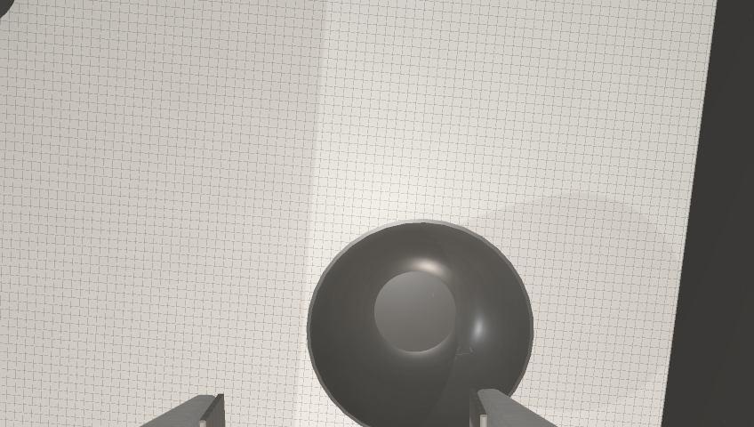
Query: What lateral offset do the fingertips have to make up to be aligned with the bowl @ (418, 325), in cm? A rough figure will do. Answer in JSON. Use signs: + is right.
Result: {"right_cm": 5}
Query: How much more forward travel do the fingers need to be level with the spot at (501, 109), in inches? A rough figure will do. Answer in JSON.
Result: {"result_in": 14}
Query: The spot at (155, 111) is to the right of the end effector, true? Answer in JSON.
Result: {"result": false}
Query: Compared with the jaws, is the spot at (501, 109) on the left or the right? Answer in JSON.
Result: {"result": "right"}
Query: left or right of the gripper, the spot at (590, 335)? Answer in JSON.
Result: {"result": "right"}
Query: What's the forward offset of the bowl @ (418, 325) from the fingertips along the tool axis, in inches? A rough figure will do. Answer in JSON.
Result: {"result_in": 14}
